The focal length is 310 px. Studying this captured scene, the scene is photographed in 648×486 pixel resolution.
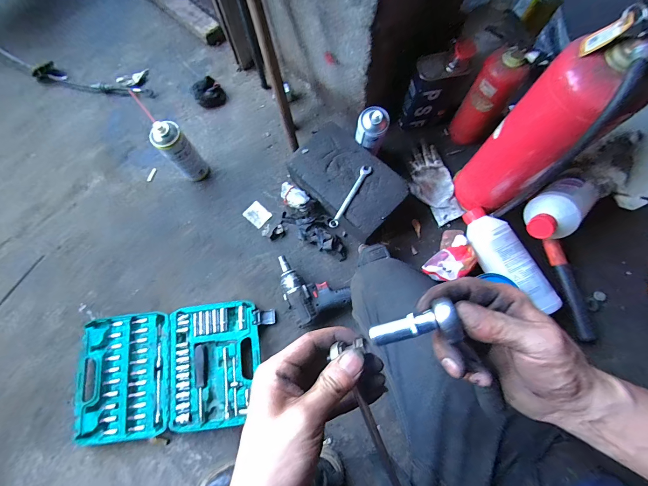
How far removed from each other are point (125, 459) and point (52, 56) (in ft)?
3.834

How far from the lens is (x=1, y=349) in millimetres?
709

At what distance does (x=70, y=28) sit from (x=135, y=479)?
1314 millimetres

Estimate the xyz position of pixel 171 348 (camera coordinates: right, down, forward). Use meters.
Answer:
(-0.335, 0.231, 0.673)

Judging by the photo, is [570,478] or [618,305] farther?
[618,305]

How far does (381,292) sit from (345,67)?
0.476 meters

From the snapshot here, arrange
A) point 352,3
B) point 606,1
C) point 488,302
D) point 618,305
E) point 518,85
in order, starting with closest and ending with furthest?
1. point 488,302
2. point 352,3
3. point 518,85
4. point 618,305
5. point 606,1

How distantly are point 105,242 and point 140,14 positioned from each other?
75.5cm

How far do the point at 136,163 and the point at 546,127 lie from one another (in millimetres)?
923

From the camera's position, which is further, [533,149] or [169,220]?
[169,220]

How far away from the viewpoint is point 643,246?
2.354ft

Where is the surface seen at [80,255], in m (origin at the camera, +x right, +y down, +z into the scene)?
(-0.609, 0.031, 0.768)

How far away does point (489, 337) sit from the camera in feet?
0.714

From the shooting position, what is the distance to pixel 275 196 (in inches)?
30.78

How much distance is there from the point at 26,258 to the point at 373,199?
0.878 m

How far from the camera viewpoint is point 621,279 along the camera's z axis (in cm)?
71.6

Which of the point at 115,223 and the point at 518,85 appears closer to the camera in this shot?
the point at 518,85

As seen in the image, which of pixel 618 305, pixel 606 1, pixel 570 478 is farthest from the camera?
pixel 606 1

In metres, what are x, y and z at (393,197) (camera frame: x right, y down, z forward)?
(0.153, -0.099, 0.672)

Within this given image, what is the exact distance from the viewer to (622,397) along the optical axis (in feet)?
0.731

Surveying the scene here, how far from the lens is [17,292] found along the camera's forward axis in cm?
75.5

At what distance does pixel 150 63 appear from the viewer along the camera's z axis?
3.004ft

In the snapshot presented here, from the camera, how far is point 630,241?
71.6 centimetres
